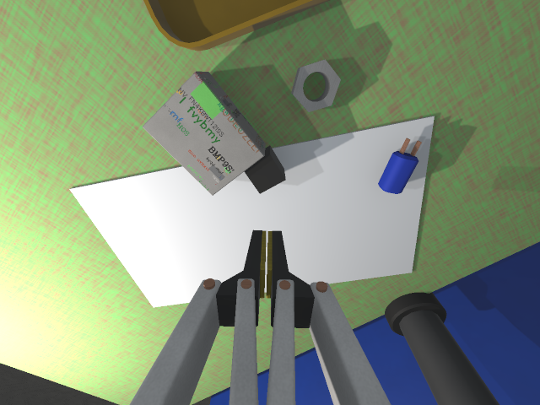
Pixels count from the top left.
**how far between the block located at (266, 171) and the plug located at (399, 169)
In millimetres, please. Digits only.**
142

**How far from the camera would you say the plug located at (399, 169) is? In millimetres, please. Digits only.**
240

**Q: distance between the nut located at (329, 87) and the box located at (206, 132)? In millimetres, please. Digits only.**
120

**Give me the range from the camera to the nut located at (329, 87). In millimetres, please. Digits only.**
208

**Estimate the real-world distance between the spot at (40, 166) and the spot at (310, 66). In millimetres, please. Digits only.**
324

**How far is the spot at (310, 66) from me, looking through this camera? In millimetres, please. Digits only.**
199

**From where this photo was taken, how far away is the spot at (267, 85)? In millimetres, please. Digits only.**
224

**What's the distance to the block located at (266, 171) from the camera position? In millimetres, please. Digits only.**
232

